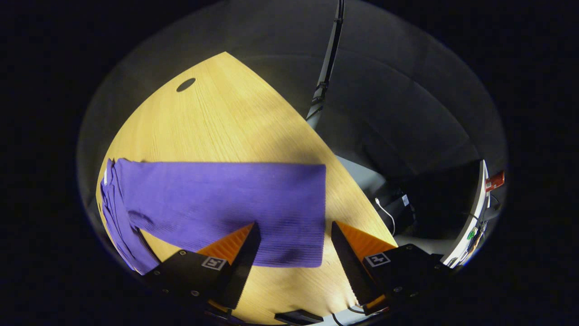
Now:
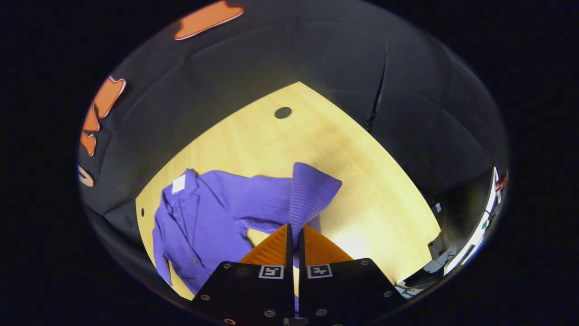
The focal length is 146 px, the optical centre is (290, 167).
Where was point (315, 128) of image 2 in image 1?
[204, 94]
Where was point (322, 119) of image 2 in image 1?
[217, 82]
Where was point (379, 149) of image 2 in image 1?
[283, 111]
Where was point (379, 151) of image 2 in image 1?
[284, 114]
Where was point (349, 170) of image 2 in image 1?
[220, 148]
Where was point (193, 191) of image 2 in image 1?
[113, 181]
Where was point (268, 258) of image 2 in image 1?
on the gripper
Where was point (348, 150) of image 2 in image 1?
[229, 116]
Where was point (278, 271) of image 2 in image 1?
on the gripper
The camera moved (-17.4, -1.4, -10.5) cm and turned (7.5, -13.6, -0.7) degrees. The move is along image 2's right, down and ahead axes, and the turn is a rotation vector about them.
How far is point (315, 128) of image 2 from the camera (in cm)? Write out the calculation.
Same point in image 1: (204, 94)
Lens distortion: too large to triangulate
Depth by eye: about 36.5 cm
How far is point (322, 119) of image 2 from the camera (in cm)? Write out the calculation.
Same point in image 1: (217, 82)
Lens distortion: too large to triangulate
Depth by eye: about 37.5 cm
